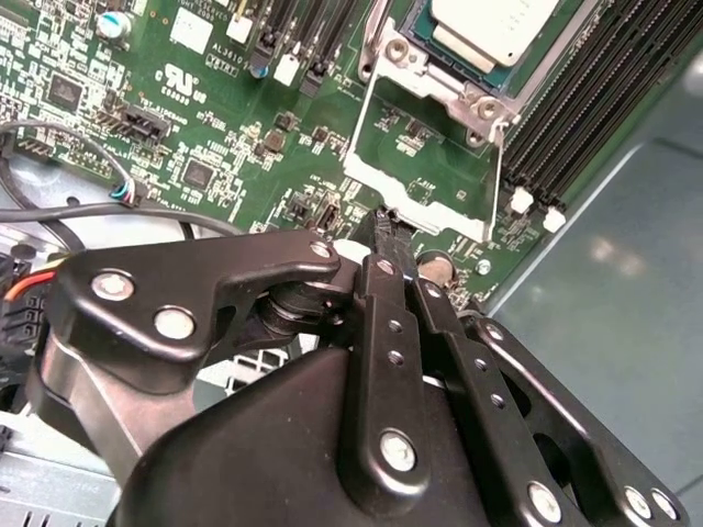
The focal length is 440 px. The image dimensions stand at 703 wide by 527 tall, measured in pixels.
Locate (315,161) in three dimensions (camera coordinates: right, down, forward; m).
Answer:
(-0.015, -0.043, 0.193)

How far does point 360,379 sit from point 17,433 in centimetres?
14.8

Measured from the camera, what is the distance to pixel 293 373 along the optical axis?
78 mm

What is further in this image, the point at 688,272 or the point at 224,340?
the point at 688,272

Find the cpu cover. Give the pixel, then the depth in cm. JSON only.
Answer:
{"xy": [365, 110], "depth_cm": 18.3}

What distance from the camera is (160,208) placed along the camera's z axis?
0.633 ft

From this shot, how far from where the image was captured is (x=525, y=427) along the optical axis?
8.3 cm

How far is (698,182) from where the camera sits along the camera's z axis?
6.33 inches

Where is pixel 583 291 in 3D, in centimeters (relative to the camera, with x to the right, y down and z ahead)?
(10.2, 1.4, 18.8)

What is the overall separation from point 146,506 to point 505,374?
0.09 m

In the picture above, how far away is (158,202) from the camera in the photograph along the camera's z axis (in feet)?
0.64

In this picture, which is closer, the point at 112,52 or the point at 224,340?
the point at 224,340

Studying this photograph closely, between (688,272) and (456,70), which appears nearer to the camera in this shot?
(688,272)

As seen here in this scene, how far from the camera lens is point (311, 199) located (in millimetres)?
201

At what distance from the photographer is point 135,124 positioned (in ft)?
0.56

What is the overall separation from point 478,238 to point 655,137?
8.5cm

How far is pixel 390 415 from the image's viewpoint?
0.07m

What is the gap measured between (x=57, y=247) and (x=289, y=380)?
7.83 inches
